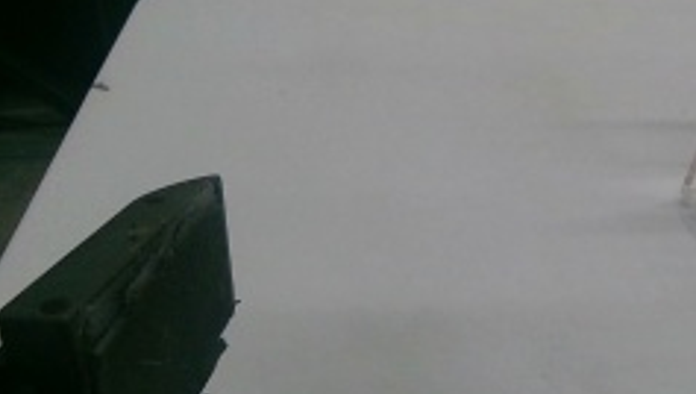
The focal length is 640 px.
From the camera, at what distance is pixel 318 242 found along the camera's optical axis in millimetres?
211

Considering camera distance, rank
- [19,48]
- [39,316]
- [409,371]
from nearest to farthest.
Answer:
[39,316], [409,371], [19,48]

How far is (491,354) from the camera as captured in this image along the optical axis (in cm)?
17.6

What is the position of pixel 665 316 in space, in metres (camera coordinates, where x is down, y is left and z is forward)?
(0.036, -0.097, 0.183)

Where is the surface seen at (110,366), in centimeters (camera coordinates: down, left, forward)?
(1.7, 2.4, 6.9)

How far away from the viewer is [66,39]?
1357 mm

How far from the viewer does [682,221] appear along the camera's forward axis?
21.5 cm

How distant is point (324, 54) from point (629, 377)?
203 millimetres

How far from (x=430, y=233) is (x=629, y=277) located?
0.219 feet

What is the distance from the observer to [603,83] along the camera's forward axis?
28.7 centimetres

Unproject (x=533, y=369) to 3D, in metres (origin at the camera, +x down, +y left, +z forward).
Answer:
(0.048, -0.051, 0.172)

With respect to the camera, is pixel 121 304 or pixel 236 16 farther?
pixel 236 16

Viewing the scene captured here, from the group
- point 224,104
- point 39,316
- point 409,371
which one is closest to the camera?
point 39,316

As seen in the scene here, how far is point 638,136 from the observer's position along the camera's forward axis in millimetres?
255

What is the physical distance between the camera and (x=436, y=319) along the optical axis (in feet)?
0.610

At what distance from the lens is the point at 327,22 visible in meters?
0.335

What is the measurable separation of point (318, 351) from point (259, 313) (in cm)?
2.2

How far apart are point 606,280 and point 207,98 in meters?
0.177

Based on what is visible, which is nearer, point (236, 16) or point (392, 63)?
point (392, 63)

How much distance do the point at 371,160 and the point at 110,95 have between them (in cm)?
11.6

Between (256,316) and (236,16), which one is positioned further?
(236,16)

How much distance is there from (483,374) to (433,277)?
0.038 m

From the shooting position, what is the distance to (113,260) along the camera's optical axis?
0.248ft
